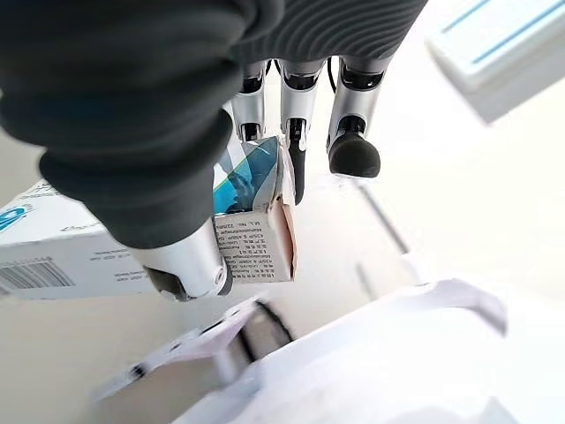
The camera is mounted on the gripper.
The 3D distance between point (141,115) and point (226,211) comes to 1.8 inches.
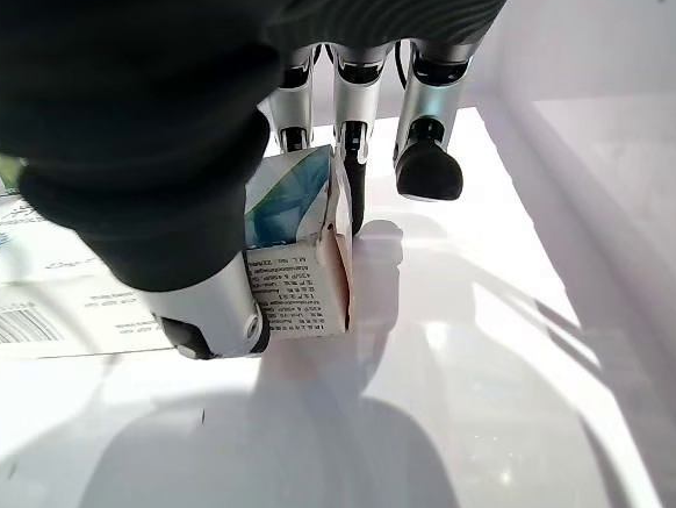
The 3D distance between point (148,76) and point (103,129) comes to 0.3 inches.
